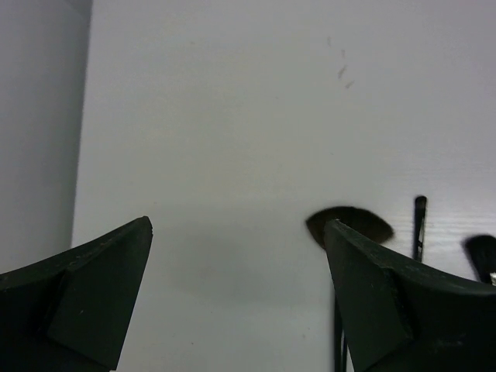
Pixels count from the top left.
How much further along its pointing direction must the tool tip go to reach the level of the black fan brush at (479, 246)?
About 4.4 cm, forward only.
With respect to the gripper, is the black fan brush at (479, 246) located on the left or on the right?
That's right.
